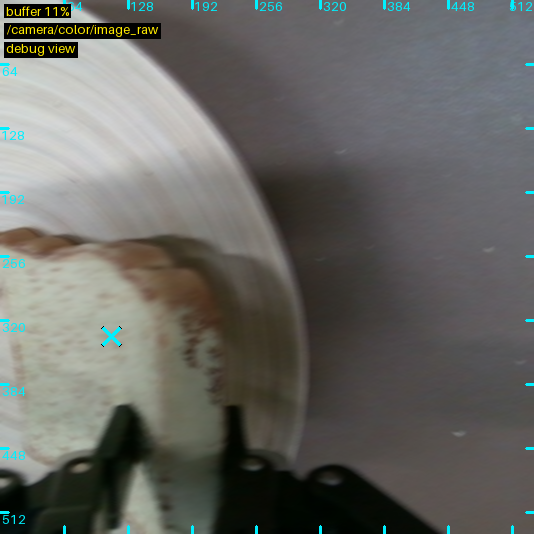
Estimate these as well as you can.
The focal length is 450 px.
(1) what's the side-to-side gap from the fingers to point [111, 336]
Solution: That's 0.021 m to the left.
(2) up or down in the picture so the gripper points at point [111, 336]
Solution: It has to go up to point at point [111, 336].
